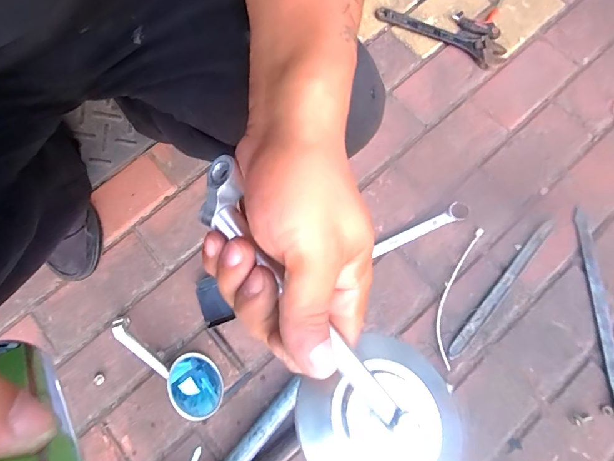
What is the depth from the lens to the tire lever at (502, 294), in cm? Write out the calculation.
Edges: (551, 220), (449, 357)
Real span parallel to the image plane ~ 25.8 cm
Span in pixels = sqrt((551 - 449)**2 + (357 - 220)**2) = 171 px
Focal length ~ 390 px
Depth = focal length * real span / span in pixels = 390 * 25.8 / 171 = 58.8 cm
